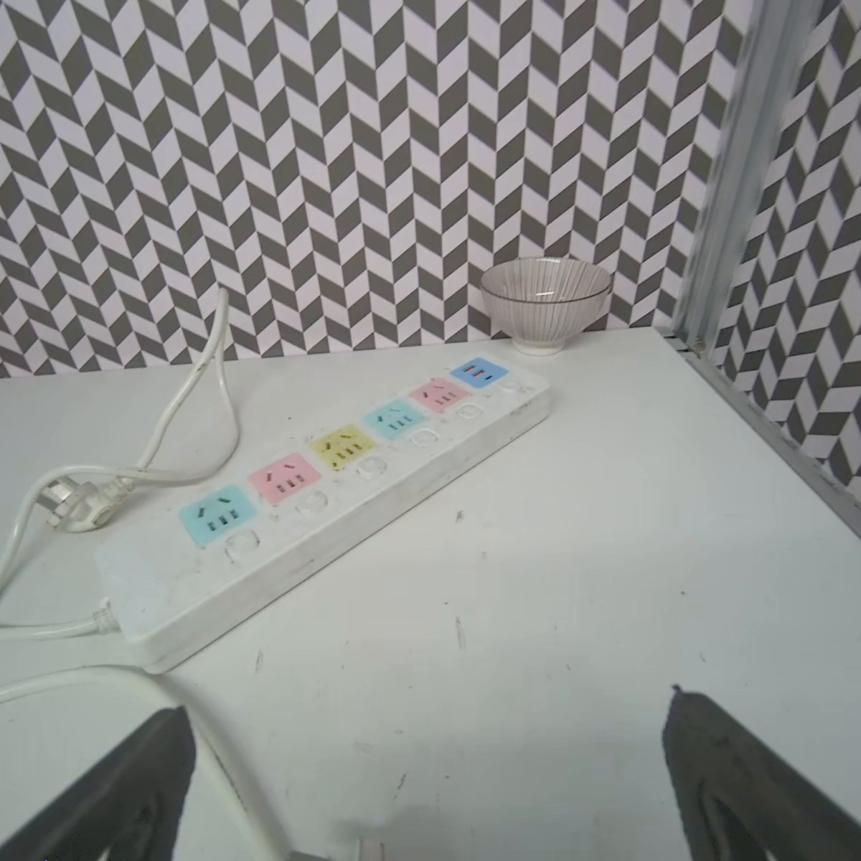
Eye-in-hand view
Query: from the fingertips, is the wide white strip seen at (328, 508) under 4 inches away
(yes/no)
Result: no
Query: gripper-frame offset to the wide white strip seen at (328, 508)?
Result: 1.4 inches to the left; 2.7 inches down; 6.7 inches forward
